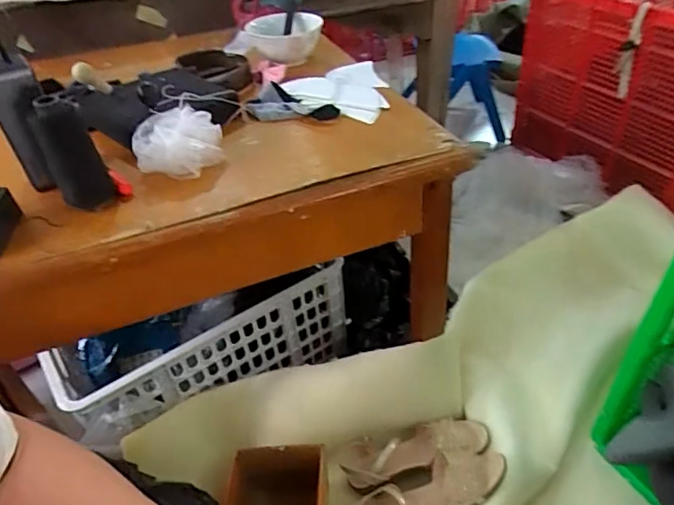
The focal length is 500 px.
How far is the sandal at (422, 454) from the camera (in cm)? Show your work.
Endpoints: (344, 472), (486, 427)
Real size ≈ 25.2 cm
Apparent size = √((486 − 344)² + (472 − 427)²) = 149 px
Depth = focal length × real size ÷ apparent size = 500 × 25.2 ÷ 149 = 84.6 cm
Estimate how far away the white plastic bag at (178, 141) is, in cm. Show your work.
Endpoints: (132, 140), (222, 140)
Real size ≈ 10.3 cm
Apparent size = 222 − 132 = 90 px
Depth = focal length × real size ÷ apparent size = 500 × 10.3 ÷ 90 = 57.2 cm
